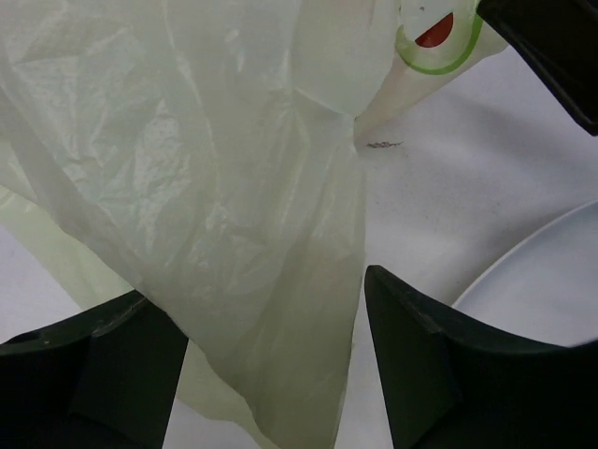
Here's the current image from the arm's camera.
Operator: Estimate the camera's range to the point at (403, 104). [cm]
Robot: 21.3
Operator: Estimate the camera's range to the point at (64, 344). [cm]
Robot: 7.0
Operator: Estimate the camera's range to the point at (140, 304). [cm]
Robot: 10.0
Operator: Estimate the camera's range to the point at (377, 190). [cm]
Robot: 27.9
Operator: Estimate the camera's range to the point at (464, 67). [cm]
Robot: 18.3
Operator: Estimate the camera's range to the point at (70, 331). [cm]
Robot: 8.1
